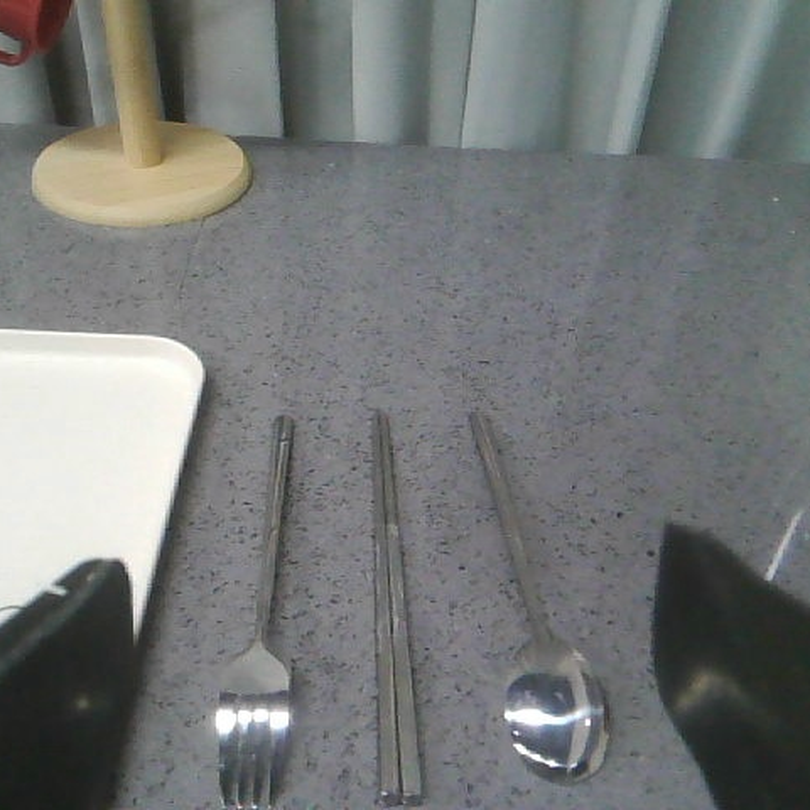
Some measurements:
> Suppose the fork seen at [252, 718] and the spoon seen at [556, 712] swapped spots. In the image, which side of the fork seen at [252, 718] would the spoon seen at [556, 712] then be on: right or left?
left
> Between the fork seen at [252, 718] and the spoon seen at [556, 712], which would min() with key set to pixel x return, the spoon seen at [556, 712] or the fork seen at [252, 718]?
the fork
